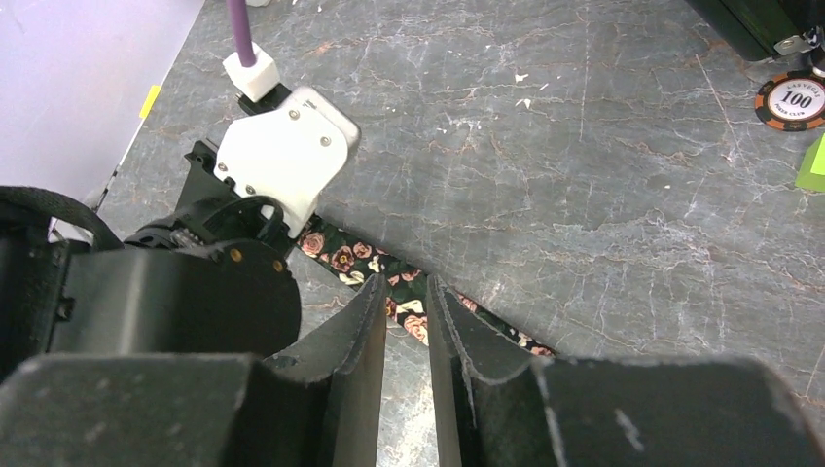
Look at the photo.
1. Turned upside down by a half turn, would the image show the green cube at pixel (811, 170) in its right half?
No
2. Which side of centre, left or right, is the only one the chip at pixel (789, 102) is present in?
Right
